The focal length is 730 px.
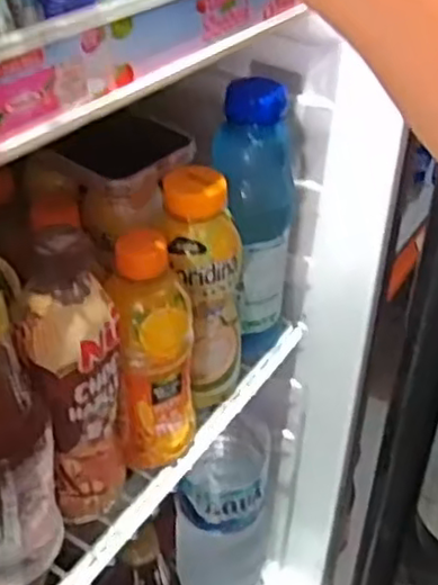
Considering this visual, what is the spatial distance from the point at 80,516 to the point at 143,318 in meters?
0.129

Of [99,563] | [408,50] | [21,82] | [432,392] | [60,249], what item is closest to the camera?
[408,50]

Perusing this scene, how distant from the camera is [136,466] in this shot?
492mm

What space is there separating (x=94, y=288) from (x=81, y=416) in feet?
0.243

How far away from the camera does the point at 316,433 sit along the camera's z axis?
698 mm

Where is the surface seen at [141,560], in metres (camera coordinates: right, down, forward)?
(-0.065, 0.227, 0.654)

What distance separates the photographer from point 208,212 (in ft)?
1.468

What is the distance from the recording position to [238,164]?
1.591 ft

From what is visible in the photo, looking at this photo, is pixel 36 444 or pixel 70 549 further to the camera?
pixel 70 549

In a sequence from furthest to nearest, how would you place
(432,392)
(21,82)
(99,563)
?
(432,392) → (99,563) → (21,82)

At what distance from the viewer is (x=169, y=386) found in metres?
0.463

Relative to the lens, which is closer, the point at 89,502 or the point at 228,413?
the point at 89,502

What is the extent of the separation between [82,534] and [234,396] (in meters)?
0.142

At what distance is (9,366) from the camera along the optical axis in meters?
0.362

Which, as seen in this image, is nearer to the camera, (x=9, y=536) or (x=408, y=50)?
(x=408, y=50)

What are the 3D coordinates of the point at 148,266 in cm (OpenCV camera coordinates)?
(-4.0, -1.5, 41.7)

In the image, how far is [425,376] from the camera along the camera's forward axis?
22.80 inches

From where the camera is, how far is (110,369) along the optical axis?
0.417m

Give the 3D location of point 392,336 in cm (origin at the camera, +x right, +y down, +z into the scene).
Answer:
(13.8, 3.5, 58.1)

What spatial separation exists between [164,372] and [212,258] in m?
0.076

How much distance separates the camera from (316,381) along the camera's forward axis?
0.657m

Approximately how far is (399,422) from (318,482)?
0.156m

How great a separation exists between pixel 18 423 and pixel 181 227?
15.4 cm
